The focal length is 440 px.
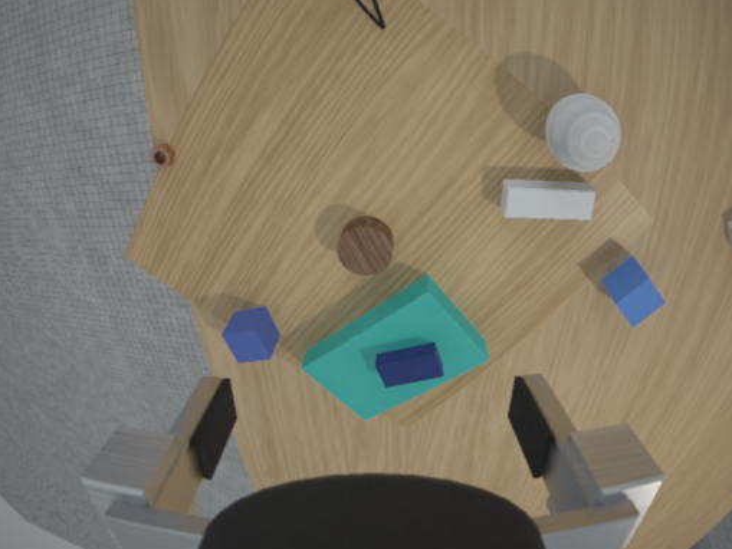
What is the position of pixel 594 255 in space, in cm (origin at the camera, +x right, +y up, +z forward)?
(20.6, 1.6, 35.8)

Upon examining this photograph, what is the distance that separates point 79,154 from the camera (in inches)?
42.83

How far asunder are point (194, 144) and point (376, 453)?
0.43 meters

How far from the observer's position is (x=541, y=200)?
317mm

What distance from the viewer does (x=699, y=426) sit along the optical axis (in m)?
0.47

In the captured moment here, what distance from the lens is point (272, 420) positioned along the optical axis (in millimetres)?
528

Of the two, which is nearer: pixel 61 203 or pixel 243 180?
pixel 243 180

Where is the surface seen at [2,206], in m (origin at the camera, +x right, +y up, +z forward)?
(-1.351, 0.243, 1.221)

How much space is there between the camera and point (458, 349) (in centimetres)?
39.3

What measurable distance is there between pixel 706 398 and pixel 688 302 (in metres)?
0.19

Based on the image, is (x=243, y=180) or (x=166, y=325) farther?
(x=166, y=325)

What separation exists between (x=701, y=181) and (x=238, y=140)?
40.8 cm

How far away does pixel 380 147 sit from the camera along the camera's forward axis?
330 millimetres

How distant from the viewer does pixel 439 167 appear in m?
0.33

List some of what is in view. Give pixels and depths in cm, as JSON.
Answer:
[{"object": "nut", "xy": [158, 158], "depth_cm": 34.8}, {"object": "box", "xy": [389, 332], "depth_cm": 39.0}, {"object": "cylinder", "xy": [366, 246], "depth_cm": 35.4}, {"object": "block", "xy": [547, 200], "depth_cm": 31.7}, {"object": "ball", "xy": [583, 132], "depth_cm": 25.4}]

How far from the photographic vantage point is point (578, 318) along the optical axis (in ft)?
1.30

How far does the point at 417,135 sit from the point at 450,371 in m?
0.22
